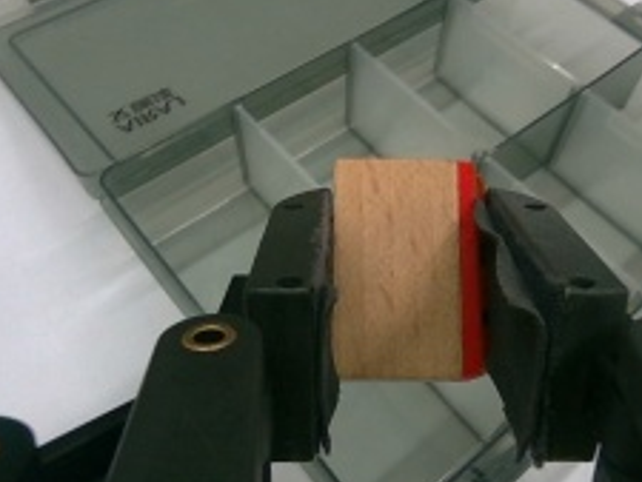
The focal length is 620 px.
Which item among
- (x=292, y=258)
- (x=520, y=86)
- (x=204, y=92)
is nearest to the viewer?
(x=292, y=258)

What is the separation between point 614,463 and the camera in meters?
0.072

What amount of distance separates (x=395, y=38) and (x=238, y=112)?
71 millimetres

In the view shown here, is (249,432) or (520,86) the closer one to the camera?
(249,432)

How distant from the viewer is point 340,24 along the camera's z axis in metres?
0.274

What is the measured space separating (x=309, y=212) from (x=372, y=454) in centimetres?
11.0

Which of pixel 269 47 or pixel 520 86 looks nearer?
pixel 520 86

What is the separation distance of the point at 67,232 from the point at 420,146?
0.128 meters

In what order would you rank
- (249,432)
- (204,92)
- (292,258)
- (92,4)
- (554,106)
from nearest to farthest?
(249,432), (292,258), (554,106), (204,92), (92,4)

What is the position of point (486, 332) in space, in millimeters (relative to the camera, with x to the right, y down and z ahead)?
(25, 14, 90)

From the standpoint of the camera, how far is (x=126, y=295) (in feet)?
0.694

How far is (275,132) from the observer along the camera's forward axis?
0.792 ft

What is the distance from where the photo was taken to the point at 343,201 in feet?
0.311

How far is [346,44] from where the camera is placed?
0.706ft

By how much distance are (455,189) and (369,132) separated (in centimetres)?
14.8

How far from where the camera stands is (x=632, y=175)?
20.5cm

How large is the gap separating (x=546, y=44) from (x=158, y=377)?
0.248 metres

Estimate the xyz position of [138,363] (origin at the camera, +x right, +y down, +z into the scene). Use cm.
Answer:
(-5.7, 3.9, 19.8)

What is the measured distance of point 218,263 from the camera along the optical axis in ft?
0.712

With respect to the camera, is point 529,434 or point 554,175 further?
point 554,175

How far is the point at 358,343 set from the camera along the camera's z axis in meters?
0.091

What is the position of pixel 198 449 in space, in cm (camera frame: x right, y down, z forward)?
(-1.1, 1.9, 5.8)

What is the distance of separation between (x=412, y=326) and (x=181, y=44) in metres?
0.215
